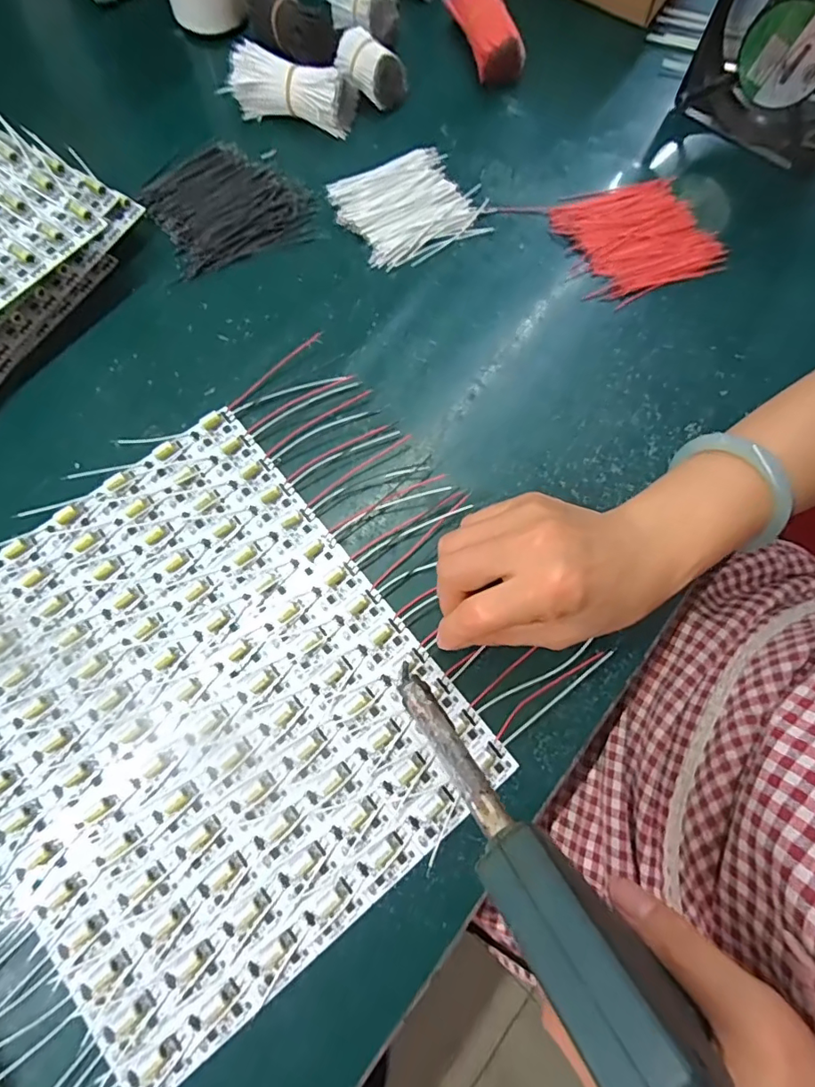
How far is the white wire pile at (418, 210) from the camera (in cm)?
39.5
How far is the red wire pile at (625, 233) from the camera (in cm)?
38.9
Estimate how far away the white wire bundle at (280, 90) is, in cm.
40.5
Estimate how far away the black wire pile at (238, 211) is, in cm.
39.7
